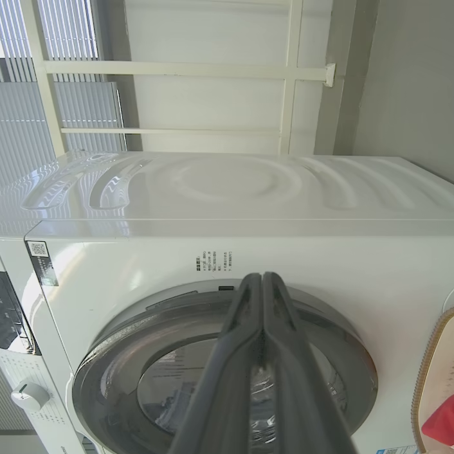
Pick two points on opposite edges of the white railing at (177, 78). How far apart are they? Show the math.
Real span ≈ 87.2 cm
Edges: (36, 78), (332, 78)
Span in pixels = 332 - 36 = 296 px
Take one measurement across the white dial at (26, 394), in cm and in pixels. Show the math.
Real span ≈ 4.9 cm
Edges: (17, 386), (42, 407)
Span in pixels = √((42 - 17)² + (407 - 386)²) = 33 px
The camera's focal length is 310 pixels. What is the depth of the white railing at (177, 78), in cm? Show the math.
Depth = focal length × real span / span in pixels = 310 × 87.2 / 296 = 91.3 cm
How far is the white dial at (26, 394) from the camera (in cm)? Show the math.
Depth = focal length × real span / span in pixels = 310 × 4.9 / 33 = 46.0 cm
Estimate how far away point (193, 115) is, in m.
1.069
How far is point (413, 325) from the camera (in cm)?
47.7
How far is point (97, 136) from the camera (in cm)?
105.5
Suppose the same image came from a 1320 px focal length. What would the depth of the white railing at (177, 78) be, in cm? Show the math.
Depth = focal length × real span / span in pixels = 1320 × 87.2 / 296 = 388.9 cm
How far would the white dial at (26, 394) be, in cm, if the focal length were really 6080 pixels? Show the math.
Depth = focal length × real span / span in pixels = 6080 × 4.9 / 33 = 902.8 cm
